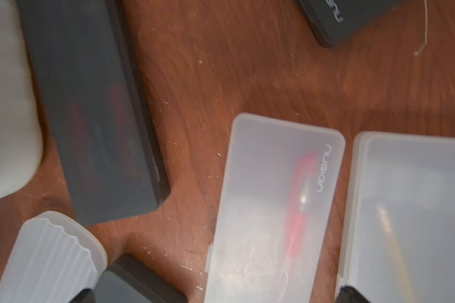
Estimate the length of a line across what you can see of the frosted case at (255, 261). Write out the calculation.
Physical size ≈ 7.0 cm
Opposite edges: (212, 253), (315, 272)
Size in the image = √((315 - 212)² + (272 - 253)²) = 105 px
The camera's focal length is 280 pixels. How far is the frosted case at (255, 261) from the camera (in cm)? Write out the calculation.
Distance = focal length × physical size / size in the image = 280 × 7.0 / 105 = 18.7 cm
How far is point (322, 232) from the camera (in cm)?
17.9
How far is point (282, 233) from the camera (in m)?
0.185
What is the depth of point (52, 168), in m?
0.233
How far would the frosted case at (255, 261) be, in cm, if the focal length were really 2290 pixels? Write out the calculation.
Distance = focal length × physical size / size in the image = 2290 × 7.0 / 105 = 152.7 cm
